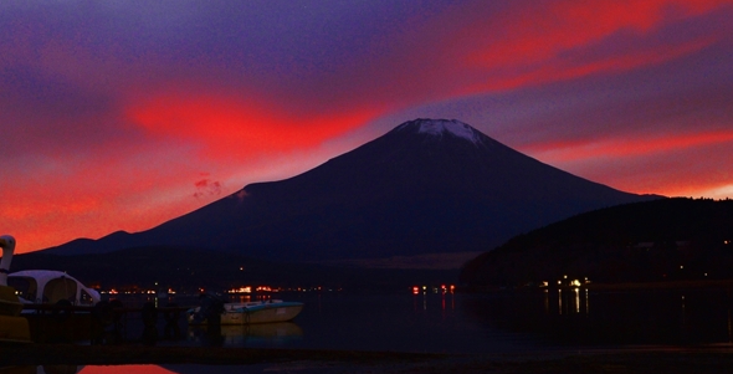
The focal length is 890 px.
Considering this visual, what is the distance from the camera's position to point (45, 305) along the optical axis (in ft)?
129

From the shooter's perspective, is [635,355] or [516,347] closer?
[635,355]

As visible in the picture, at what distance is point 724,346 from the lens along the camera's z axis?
27.8 metres

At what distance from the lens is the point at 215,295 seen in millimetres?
58787

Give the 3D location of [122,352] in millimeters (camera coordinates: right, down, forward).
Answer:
(-7137, 4857, 26552)

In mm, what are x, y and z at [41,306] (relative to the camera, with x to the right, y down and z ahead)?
(-14016, 5179, 39376)

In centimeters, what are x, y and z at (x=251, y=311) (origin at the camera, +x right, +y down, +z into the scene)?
(-763, 832, 6000)

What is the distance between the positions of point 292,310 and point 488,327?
19.0 m

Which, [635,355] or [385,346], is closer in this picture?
[635,355]

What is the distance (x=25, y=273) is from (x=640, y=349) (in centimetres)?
3074

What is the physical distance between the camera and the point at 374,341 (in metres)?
39.1

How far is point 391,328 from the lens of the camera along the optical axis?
51.0 m

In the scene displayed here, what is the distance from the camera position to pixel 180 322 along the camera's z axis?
2874 inches

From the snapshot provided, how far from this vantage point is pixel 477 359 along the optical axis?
2109cm

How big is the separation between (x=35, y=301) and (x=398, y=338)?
17468 millimetres

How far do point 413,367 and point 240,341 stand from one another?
26.6 meters

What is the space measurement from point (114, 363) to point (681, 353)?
14243 mm

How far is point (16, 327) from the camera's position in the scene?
96.2 ft

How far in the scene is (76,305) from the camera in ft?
139

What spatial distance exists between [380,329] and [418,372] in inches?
1243
